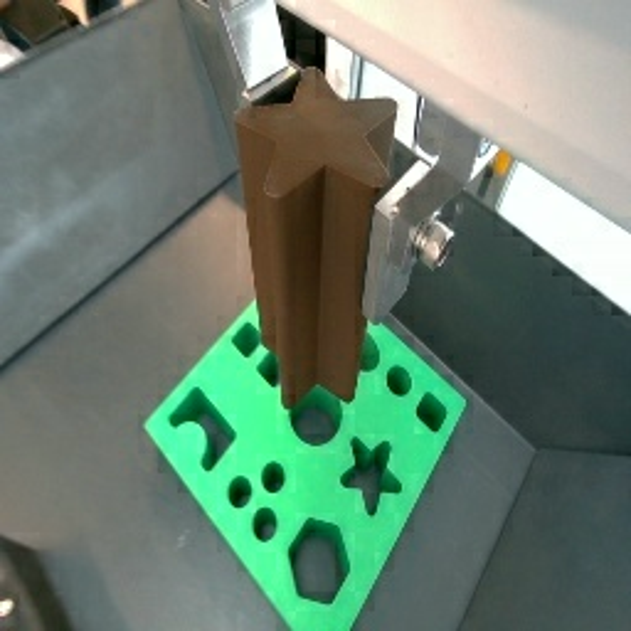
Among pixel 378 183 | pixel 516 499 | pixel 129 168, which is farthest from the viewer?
pixel 129 168

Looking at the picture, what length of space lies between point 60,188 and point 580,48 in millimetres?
548

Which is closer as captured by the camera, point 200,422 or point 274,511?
point 274,511

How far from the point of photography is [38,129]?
46.0cm

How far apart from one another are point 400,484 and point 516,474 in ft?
0.496

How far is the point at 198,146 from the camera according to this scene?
1.852ft

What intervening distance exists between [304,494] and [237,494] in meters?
0.069

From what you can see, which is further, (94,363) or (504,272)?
(94,363)

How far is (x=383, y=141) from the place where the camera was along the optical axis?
12.8 centimetres

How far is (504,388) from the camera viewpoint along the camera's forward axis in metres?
0.424

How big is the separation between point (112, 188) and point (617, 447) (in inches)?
24.02

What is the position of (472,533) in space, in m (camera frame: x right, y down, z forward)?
(0.166, 0.166, 0.387)

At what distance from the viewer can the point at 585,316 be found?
33.1cm

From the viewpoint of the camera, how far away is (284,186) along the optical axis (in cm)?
10.6

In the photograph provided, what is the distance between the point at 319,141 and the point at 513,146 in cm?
6.1

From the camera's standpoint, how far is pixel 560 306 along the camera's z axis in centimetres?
34.3

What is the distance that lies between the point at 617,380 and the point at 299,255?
354 millimetres

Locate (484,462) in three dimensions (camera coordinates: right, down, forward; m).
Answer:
(0.193, 0.121, 0.419)

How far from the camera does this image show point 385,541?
334mm

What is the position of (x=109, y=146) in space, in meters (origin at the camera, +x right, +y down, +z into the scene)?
(-0.261, -0.167, 0.502)

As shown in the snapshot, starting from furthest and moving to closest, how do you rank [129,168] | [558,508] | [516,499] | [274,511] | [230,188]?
1. [230,188]
2. [129,168]
3. [516,499]
4. [558,508]
5. [274,511]

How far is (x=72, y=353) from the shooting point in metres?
0.458

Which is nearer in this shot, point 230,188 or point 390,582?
point 390,582
